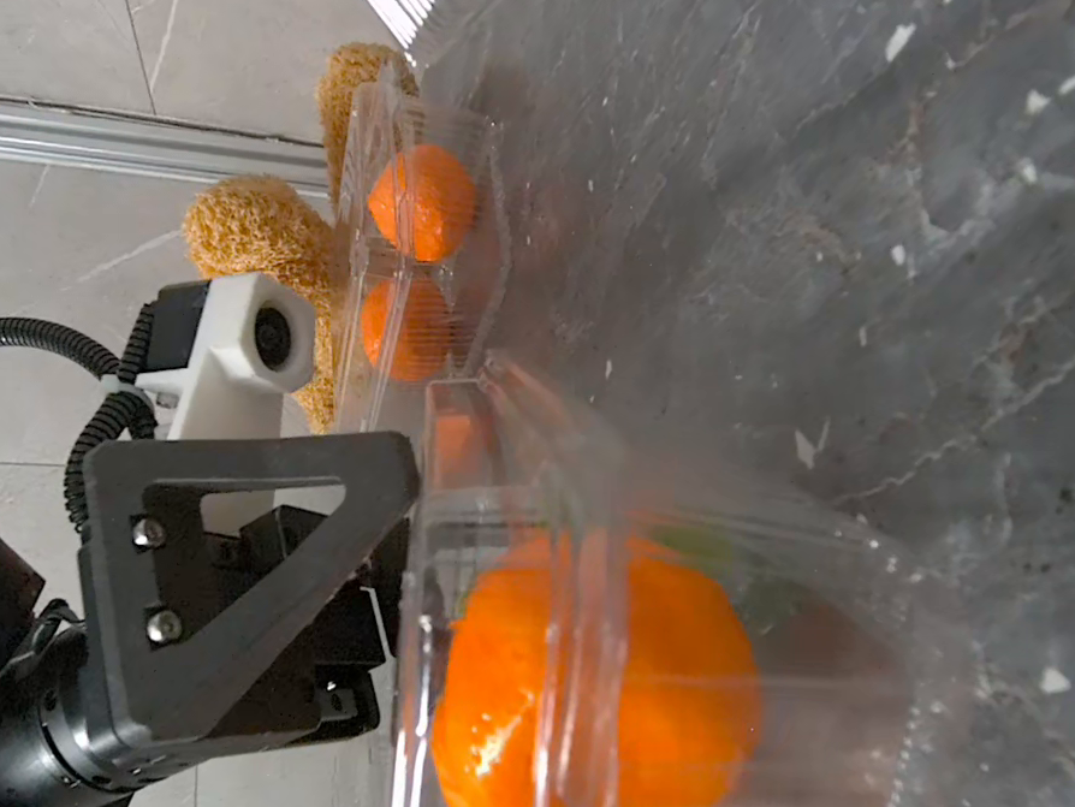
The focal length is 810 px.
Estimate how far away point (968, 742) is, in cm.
13.6
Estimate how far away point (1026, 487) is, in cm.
12.7
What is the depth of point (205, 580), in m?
0.183
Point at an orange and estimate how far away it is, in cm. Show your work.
Pixel: (425, 193)
Edges: (381, 172), (470, 231)
Apparent size = √((470 − 381)² + (231 − 172)²) = 107 px
Real size ≈ 5.8 cm
Distance = focal length × real size / apparent size = 810 × 5.8 / 107 = 43.9 cm
